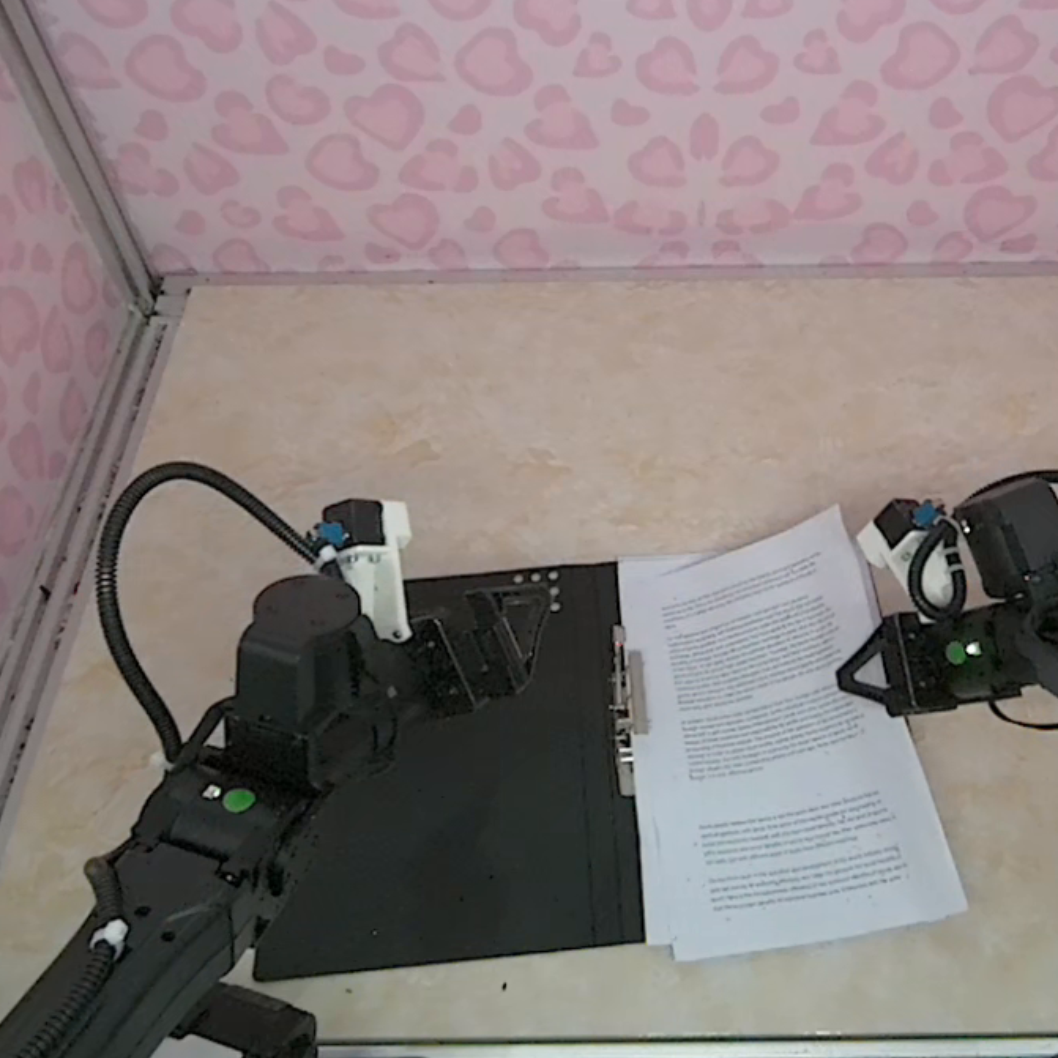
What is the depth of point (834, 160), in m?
1.164
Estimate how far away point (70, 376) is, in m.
1.155
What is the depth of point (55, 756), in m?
0.916
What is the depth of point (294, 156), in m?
1.154
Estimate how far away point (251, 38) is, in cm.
105.6
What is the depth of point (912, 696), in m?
0.780
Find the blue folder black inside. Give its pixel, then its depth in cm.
(497, 827), 87.7 cm
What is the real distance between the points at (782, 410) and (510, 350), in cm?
27.8
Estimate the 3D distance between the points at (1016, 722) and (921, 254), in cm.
60.5
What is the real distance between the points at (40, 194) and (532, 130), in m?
0.460
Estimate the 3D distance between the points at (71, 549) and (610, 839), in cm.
56.4
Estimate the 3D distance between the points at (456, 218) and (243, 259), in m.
0.242
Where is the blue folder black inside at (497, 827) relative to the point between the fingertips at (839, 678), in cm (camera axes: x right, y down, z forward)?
-25.6, 10.7, -1.0
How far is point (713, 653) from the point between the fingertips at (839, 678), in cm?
11.3
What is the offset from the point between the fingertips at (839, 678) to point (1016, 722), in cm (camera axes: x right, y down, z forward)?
9.8, 0.1, -11.1
